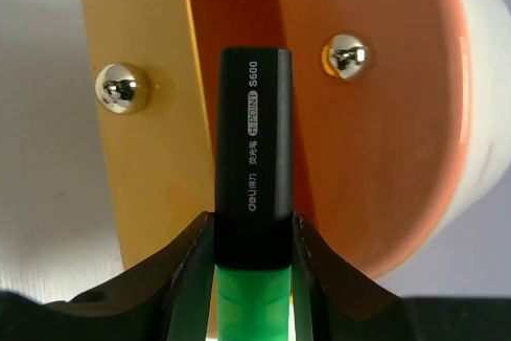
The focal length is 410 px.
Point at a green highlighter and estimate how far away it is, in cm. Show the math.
Position in the image: (255, 162)
Endpoints: (215, 199), (291, 201)
Span in the image = √((291 − 215)² + (201 − 199)²) = 76 px
Actual span ≈ 2.6 cm
Depth = focal length × actual span ÷ span in the image = 410 × 2.6 ÷ 76 = 14.0 cm
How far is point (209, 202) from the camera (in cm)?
16.1
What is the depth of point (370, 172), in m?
0.19
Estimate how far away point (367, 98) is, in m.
0.18
